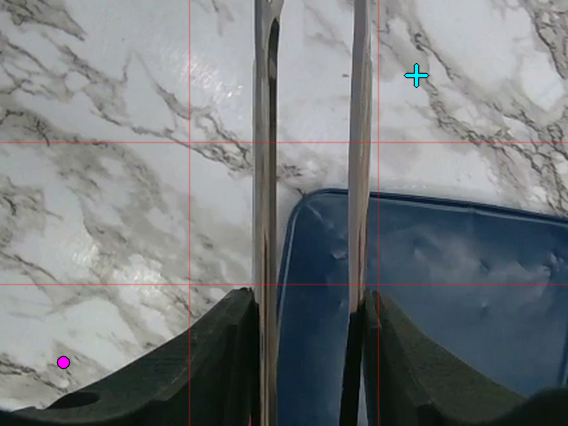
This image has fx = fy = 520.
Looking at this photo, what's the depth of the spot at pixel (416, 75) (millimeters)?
274 mm
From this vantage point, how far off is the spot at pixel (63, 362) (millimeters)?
275 mm
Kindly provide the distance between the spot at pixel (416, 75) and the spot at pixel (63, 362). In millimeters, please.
239 mm
